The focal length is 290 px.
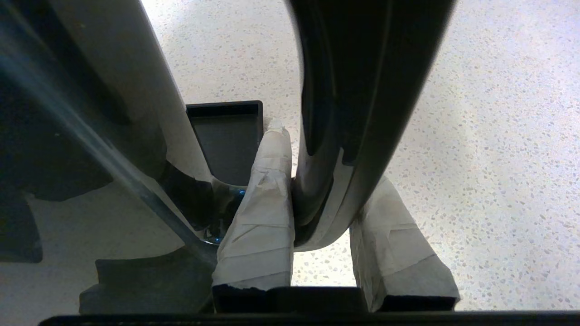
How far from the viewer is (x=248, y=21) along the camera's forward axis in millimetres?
415
